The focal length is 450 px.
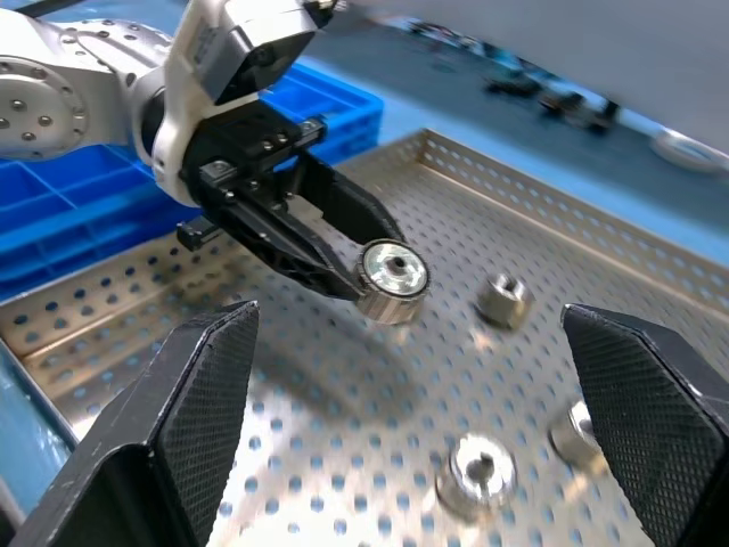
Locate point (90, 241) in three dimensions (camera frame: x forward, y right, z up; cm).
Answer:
(26.4, -15.7, 1.9)

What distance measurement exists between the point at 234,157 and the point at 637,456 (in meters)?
0.198

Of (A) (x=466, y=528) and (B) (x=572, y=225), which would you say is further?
(B) (x=572, y=225)

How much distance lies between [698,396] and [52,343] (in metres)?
0.298

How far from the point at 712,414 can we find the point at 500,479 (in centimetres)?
17.8

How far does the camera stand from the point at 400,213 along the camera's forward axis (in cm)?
41.6

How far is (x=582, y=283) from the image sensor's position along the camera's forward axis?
378 mm

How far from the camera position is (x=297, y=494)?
0.223 metres

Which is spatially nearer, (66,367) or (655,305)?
(66,367)

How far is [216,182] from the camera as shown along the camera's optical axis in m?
0.213

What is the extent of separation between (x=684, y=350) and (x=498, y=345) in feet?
0.809

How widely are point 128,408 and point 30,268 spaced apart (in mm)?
236

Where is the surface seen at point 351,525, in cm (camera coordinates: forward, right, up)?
(21.5, -0.3, -12.2)

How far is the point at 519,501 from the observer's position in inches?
9.15

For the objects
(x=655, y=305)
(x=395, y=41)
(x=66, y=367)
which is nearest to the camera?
(x=66, y=367)

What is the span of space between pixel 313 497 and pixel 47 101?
23.2cm

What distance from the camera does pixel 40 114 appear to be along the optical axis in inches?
8.46

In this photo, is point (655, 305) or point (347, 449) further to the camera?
point (655, 305)

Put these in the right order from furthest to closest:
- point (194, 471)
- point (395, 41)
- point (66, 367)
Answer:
point (395, 41) → point (66, 367) → point (194, 471)

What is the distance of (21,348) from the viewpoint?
0.249 m

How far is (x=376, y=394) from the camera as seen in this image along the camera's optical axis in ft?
0.884

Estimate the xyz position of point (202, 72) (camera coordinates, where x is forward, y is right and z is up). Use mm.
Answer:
(193, -67, 87)

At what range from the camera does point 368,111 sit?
0.439 metres
